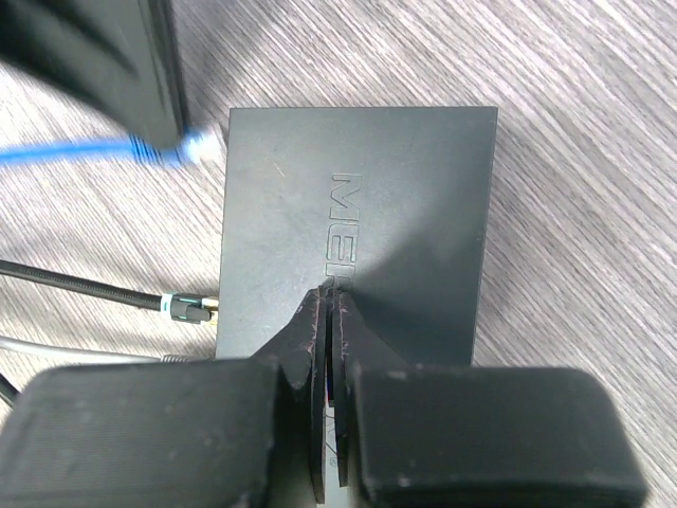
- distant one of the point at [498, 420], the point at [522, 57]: The point at [522, 57].
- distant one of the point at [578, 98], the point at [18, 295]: The point at [18, 295].
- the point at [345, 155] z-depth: 14.6 centimetres.
